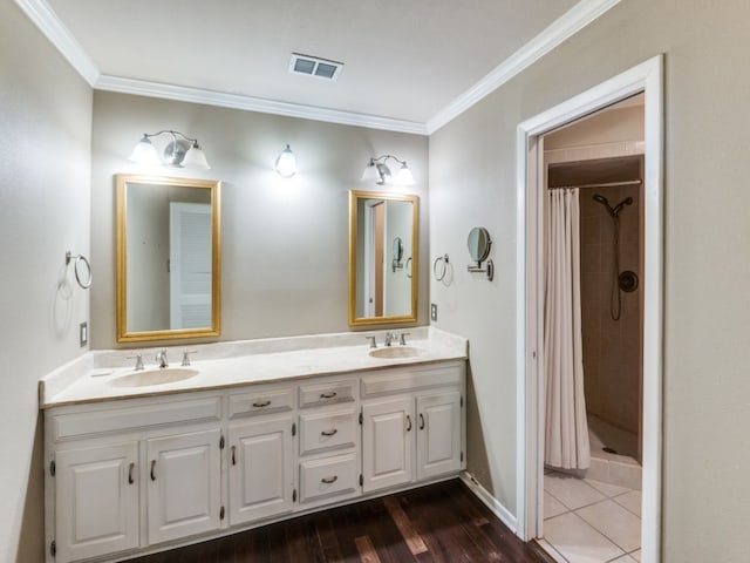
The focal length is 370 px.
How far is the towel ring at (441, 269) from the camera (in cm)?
274.0
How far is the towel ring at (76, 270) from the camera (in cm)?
195.2
